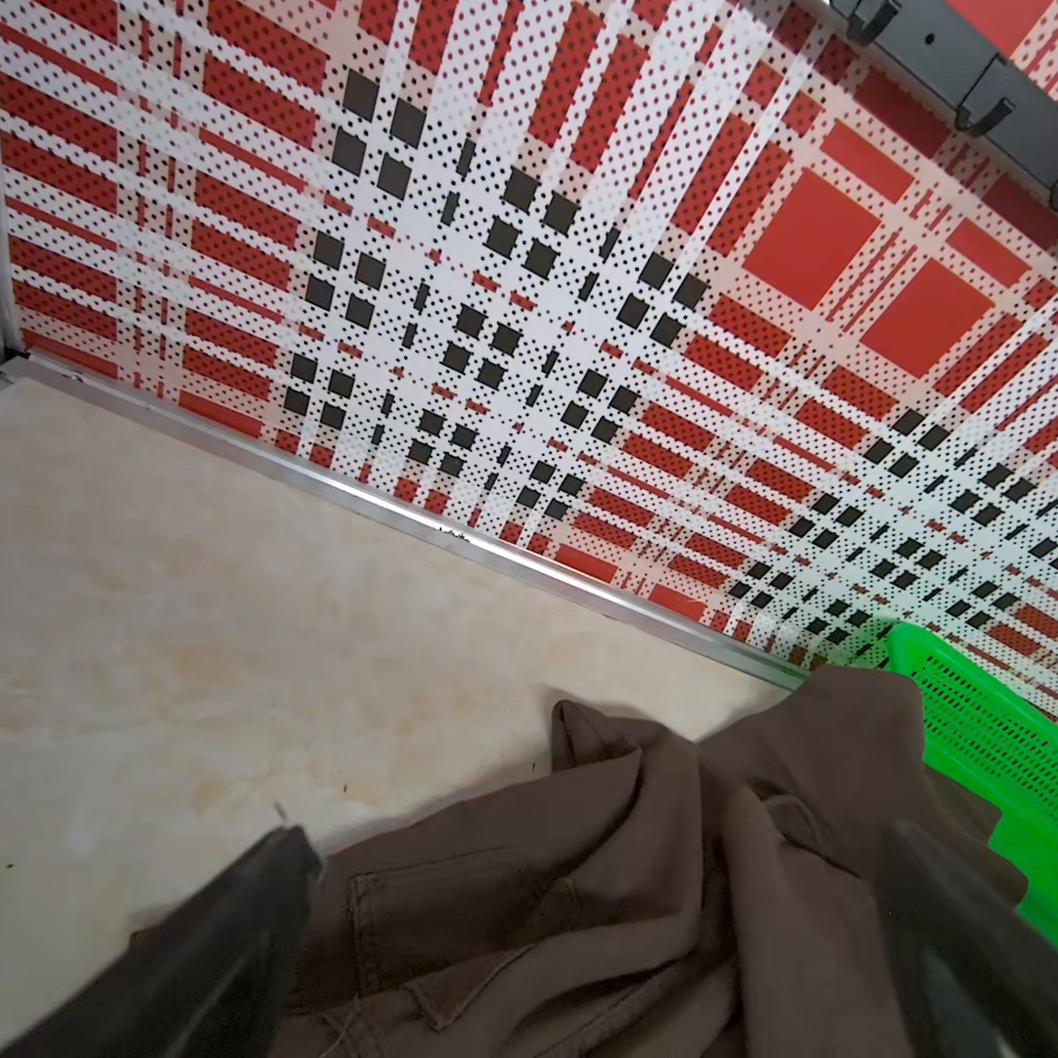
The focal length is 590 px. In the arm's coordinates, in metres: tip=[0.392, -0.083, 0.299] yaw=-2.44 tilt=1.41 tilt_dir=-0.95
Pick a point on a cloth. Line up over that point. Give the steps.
Cloth: pixel (635, 905)
Where the gripper would land: below the image
Gap right in the image ≈ 0.158 m
Gap up in the image ≈ 0.109 m
Image right, in the arm's axes = (cos(yaw), sin(yaw)) = (cos(-2.44), sin(-2.44)) = (-0.764, -0.645)
Image up, in the arm's axes = (-sin(yaw), cos(yaw)) = (0.645, -0.764)
Move = gap right × image right + gap up × image up = 0.158 × (-0.764, -0.645) + 0.109 × (0.645, -0.764) = (-0.050, -0.185) m
New position = tip + move = (0.392, -0.083) + (-0.050, -0.185) = (0.342, -0.268) m
Distance to move = √((-0.050)² + (-0.185)²) = 0.192 m
Lined up before the move (within 0.02 m)? 0.192 ≥ 0.02, so no
